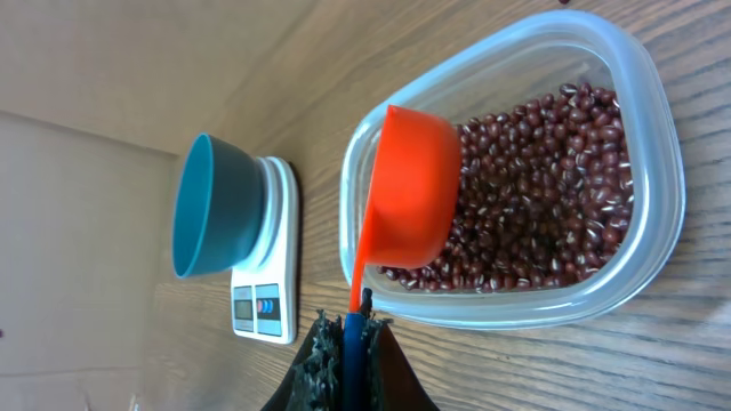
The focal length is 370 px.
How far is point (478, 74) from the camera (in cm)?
17.3
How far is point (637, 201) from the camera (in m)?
0.107
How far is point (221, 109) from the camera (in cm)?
80.5
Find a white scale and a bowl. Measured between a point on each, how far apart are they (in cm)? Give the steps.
White scale: pixel (265, 274), depth: about 42.3 cm
Bowl: pixel (562, 47), depth: about 14.4 cm
Difference across the image: about 23.6 cm
Depth difference = 42.3 - 14.4 = 27.9 cm
Distance = sqrt(difference across the image^2 + depth difference^2) = sqrt(23.6^2 + 27.9^2) = 36.5 cm
